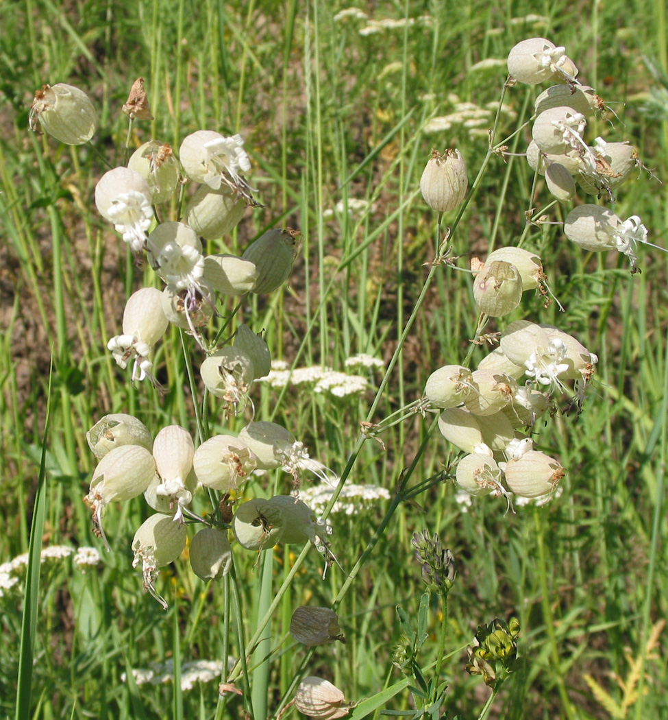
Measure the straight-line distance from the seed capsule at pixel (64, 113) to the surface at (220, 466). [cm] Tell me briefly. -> 9.0 cm or so.
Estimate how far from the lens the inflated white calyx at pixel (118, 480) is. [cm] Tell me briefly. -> Approximately 23.0 cm.
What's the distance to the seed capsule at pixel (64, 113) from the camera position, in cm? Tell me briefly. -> 24.8 cm or so.
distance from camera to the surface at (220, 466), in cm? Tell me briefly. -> Roughly 22.8 cm from the viewpoint.
